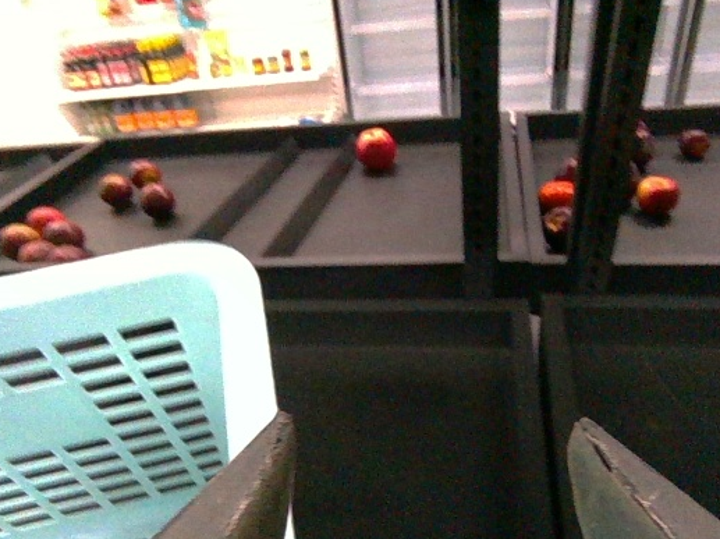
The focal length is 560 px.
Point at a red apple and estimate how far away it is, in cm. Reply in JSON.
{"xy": [16, 236], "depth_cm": 115.9}
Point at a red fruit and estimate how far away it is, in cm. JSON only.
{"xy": [378, 148], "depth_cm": 137.8}
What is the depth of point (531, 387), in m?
0.670
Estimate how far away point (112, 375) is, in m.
0.278
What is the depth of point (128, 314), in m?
0.258
